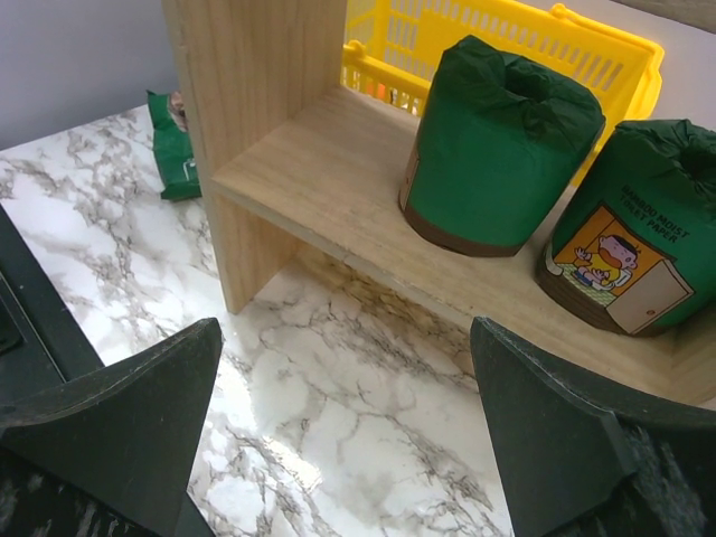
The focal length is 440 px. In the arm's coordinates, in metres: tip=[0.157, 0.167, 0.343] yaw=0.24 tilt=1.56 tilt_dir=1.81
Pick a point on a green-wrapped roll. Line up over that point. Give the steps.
Green-wrapped roll: at (510, 128)
Spot straight below the gripper: (312, 520)
Error right in the picture ≈ 0.094 m
Error up in the picture ≈ 0.142 m
Picture right, in the arm's axes = (cos(yaw), sin(yaw)) = (cos(0.24), sin(0.24)) = (0.971, 0.238)
Picture up, in the arm's axes = (-sin(yaw), cos(yaw)) = (-0.238, 0.971)
Move = error right × picture right + error up × picture up = 0.094 × (0.971, 0.238) + 0.142 × (-0.238, 0.971) = (0.057, 0.160) m
Goal = tip + move = (0.157, 0.167) + (0.057, 0.160) = (0.214, 0.327) m
Length of the move = √(0.057² + 0.160²) = 0.170 m
Lined up before moving (within 0.02 m)? 0.170 ≥ 0.02, so no
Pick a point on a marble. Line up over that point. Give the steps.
Marble: at (347, 427)
Spot straight below the gripper: (312, 520)
Error right in the picture ≈ 0.032 m
Error up in the picture ≈ 0.087 m
Picture right, in the arm's axes = (cos(yaw), sin(yaw)) = (cos(0.24), sin(0.24)) = (0.971, 0.238)
Picture up, in the arm's axes = (-sin(yaw), cos(yaw)) = (-0.238, 0.971)
Move = error right × picture right + error up × picture up = 0.032 × (0.971, 0.238) + 0.087 × (-0.238, 0.971) = (0.010, 0.092) m
Goal = tip + move = (0.157, 0.167) + (0.010, 0.092) = (0.167, 0.259) m
Length of the move = √(0.010² + 0.092²) = 0.093 m
Lined up before moving (within 0.02 m)? 0.093 ≥ 0.02, so no
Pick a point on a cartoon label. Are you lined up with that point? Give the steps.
Cartoon label: at (615, 267)
Spot straight below the gripper: (312, 520)
Error right in the picture ≈ 0.174 m
Error up in the picture ≈ 0.093 m
Picture right, in the arm's axes = (cos(yaw), sin(yaw)) = (cos(0.24), sin(0.24)) = (0.971, 0.238)
Picture up, in the arm's axes = (-sin(yaw), cos(yaw)) = (-0.238, 0.971)
Move = error right × picture right + error up × picture up = 0.174 × (0.971, 0.238) + 0.093 × (-0.238, 0.971) = (0.147, 0.132) m
Goal = tip + move = (0.157, 0.167) + (0.147, 0.132) = (0.304, 0.299) m
Length of the move = √(0.147² + 0.132²) = 0.198 m
Lined up (within 0.02 m)? 0.198 ≥ 0.02, so no
